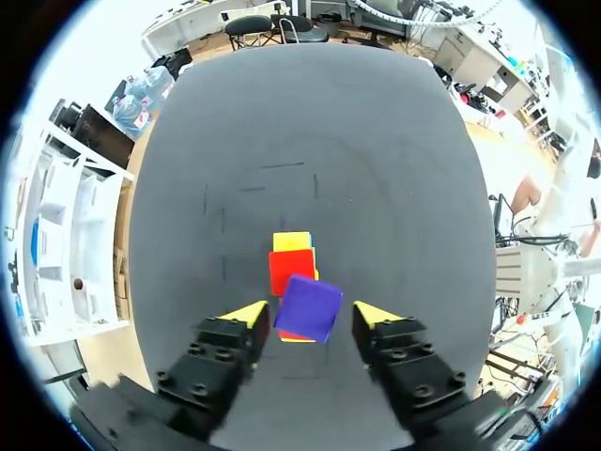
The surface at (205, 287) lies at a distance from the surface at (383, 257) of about 24.8 centimetres.
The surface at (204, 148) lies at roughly 27.6 centimetres from the camera.
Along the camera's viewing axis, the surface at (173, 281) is 24.1 centimetres out.
